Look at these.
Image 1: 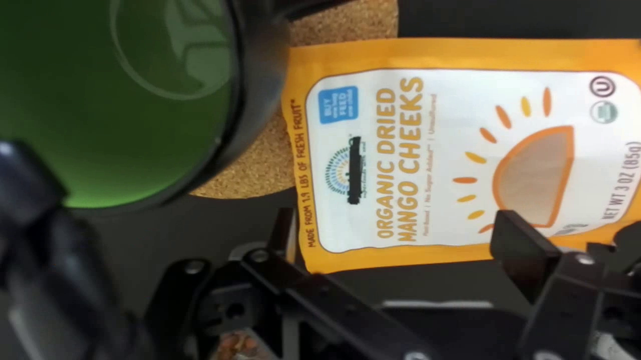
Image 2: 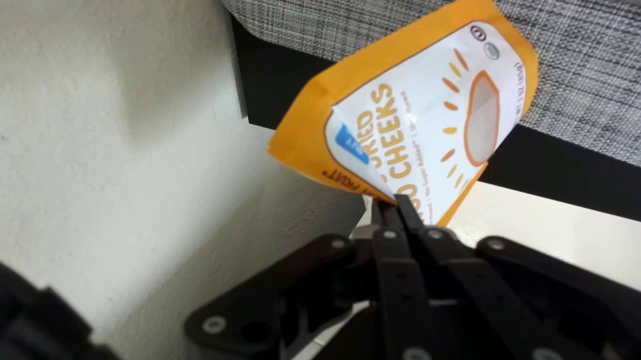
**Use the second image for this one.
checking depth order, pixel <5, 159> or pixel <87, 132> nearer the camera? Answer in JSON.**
{"estimate": "pixel <5, 159>"}

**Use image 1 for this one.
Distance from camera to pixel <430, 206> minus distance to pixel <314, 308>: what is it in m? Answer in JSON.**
{"estimate_m": 0.123}

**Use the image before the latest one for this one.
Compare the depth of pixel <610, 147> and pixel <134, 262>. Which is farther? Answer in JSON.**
{"estimate": "pixel <134, 262>"}

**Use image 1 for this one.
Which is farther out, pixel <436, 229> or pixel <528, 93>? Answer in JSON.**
{"estimate": "pixel <436, 229>"}

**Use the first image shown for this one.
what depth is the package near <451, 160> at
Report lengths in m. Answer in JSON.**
{"estimate_m": 0.196}

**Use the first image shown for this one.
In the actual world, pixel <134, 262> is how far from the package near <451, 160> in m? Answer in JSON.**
{"estimate_m": 0.213}

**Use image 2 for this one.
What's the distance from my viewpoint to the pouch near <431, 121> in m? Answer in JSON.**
{"estimate_m": 0.156}

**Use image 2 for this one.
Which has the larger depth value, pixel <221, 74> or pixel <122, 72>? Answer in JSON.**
{"estimate": "pixel <221, 74>"}

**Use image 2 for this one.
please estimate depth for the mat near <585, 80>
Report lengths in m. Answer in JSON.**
{"estimate_m": 0.248}

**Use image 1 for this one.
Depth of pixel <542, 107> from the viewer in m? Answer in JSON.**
{"estimate_m": 0.183}

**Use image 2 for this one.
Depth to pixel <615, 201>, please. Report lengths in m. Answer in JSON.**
{"estimate_m": 0.280}

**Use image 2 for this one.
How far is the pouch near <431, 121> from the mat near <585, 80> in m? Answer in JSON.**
{"estimate_m": 0.166}

